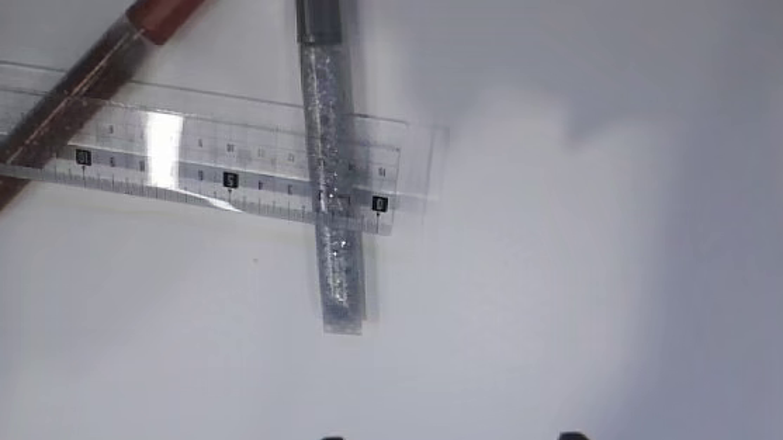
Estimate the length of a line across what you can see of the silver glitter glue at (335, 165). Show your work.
Actual span ≈ 1.5 cm
Endpoints: (310, 168), (355, 164)
Span in pixels = √((355 − 310)² + (168 − 164)²) = 45 px
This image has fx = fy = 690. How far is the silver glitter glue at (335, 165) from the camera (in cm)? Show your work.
Depth = focal length × actual span / span in pixels = 690 × 1.5 / 45 = 23.0 cm
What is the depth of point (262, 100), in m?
0.23
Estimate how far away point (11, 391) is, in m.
0.28
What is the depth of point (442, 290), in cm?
24.9
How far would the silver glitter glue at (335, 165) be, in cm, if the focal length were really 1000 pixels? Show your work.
Depth = focal length × actual span / span in pixels = 1000 × 1.5 / 45 = 33.3 cm
